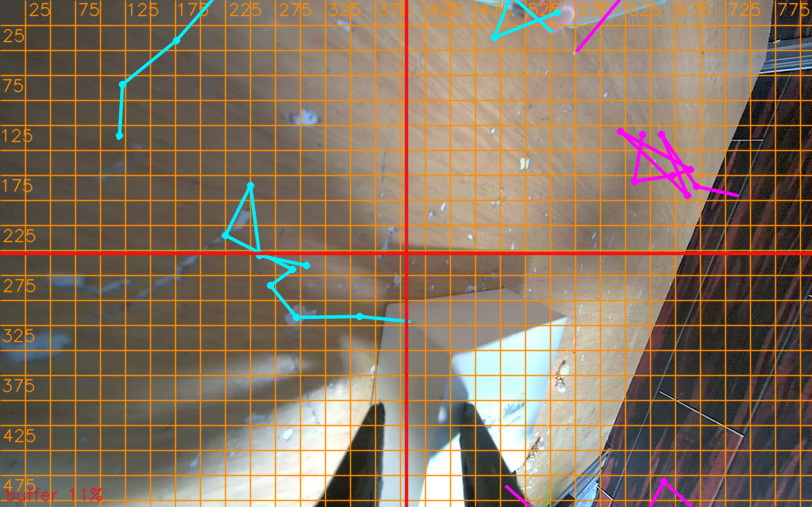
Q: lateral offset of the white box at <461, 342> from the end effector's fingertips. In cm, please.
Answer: 1.5 centimeters to the right
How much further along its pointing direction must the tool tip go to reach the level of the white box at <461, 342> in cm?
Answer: 0.6 centimeters
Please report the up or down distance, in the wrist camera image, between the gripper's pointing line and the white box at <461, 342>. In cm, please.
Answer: 2.5 centimeters up
